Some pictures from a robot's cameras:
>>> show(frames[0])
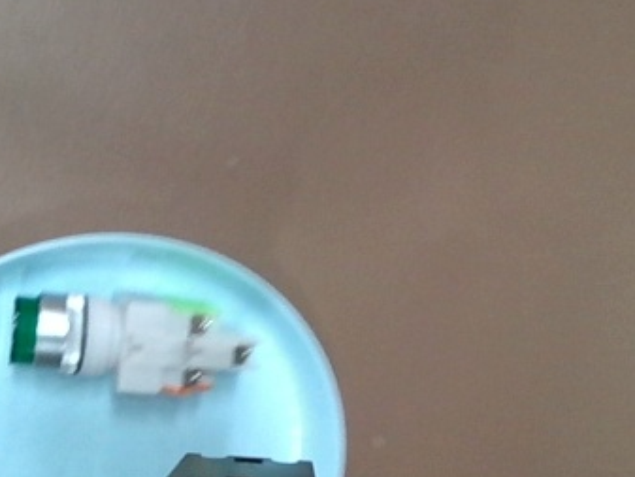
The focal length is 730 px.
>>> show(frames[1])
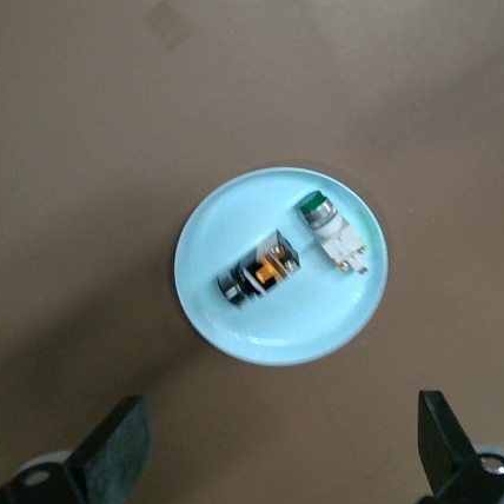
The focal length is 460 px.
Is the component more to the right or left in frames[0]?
left
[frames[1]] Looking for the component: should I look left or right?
right
